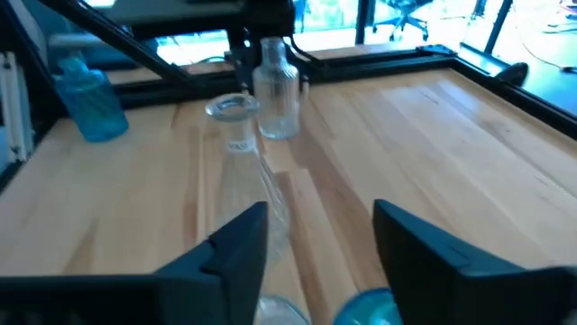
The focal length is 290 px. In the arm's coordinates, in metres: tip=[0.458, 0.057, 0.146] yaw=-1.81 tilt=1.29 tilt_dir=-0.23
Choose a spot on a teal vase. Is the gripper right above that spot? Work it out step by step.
Teal vase: pixel (370, 310)
Where the gripper would land: below the image
Error right in the image ≈ 0.024 m
Error up in the image ≈ -0.002 m
Image right, in the arm's axes = (cos(yaw), sin(yaw)) = (cos(-1.81), sin(-1.81)) = (-0.237, -0.972)
Image up, in the arm's axes = (-sin(yaw), cos(yaw)) = (0.972, -0.237)
Move = error right · image right + error up · image up = 0.024 · (-0.237, -0.972) + (-0.002) · (0.972, -0.237) = (-0.008, -0.023) m
New position = tip + move = (0.458, 0.057) + (-0.008, -0.023) = (0.450, 0.034) m
Distance to move = √((-0.008)² + (-0.023)²) = 0.024 m
Lined up (within 0.02 m)? 0.024 ≥ 0.02, so no
